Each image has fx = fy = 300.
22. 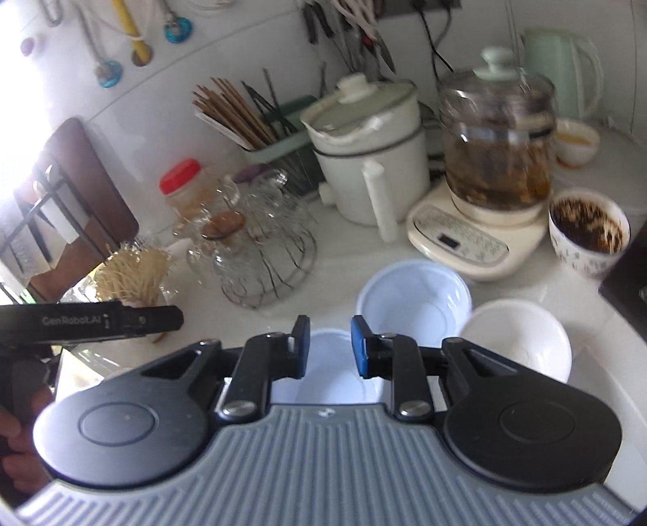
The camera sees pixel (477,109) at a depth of 25.5 centimeters.
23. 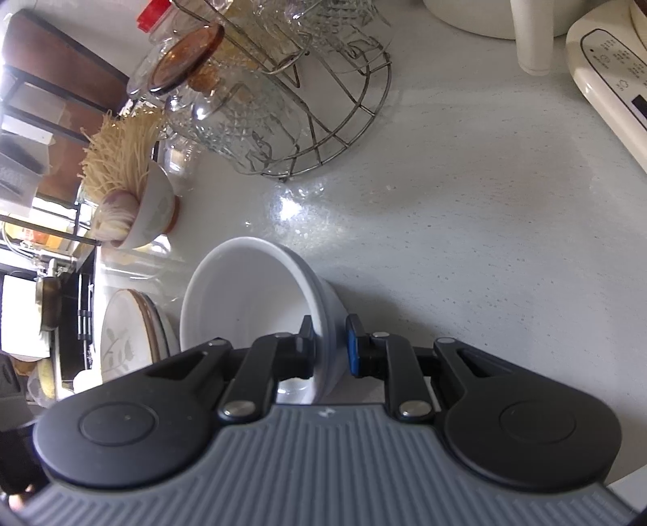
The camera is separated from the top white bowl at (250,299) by 19.1 centimeters.
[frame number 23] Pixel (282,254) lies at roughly 14.1 centimeters from the camera.
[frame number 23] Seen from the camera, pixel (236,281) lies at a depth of 18.3 centimeters.
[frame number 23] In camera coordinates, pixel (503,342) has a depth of 14.1 centimeters.
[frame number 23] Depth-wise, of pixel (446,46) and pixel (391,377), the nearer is pixel (391,377).
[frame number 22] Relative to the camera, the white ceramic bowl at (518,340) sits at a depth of 25.3 centimeters.
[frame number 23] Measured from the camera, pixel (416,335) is 16.9 centimeters away.
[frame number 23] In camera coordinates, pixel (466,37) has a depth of 18.4 centimeters.
